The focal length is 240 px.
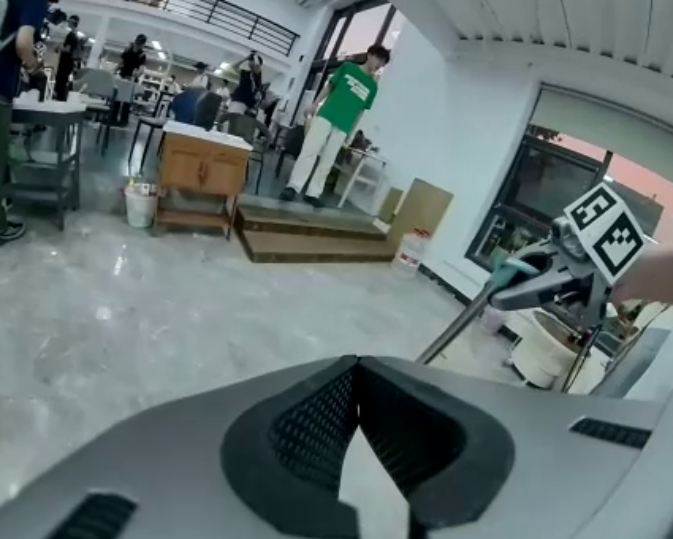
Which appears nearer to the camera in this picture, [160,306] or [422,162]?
[160,306]

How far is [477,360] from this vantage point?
1583mm

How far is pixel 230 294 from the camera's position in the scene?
135.6cm

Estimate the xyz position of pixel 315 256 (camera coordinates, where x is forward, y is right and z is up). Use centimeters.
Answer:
(202.3, -17.5, 11.2)

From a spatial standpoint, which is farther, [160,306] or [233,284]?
[233,284]

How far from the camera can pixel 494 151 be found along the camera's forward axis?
203.8cm

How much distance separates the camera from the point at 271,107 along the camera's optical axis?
16.713 ft

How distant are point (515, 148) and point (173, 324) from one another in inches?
128.23

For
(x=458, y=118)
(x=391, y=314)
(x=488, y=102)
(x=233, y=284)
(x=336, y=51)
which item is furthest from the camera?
(x=336, y=51)

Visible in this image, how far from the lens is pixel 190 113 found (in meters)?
1.681

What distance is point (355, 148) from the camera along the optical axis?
2.615 meters

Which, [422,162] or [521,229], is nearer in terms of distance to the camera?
[521,229]

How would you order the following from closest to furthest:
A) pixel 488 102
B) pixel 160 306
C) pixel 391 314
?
1. pixel 160 306
2. pixel 391 314
3. pixel 488 102

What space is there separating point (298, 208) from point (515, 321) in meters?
2.417

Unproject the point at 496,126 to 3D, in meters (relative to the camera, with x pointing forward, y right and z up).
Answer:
(1.975, 1.710, 1.514)

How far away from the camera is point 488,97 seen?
197.6cm

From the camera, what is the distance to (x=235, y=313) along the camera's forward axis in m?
1.255

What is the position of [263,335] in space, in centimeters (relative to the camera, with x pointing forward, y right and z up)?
(120.3, -37.2, -33.9)

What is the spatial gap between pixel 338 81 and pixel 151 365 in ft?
8.788

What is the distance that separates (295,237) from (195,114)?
4.596ft

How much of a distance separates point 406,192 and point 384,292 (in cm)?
154.1

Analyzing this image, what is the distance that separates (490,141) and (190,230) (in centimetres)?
301.6

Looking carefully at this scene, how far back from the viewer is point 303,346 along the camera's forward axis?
123.6cm
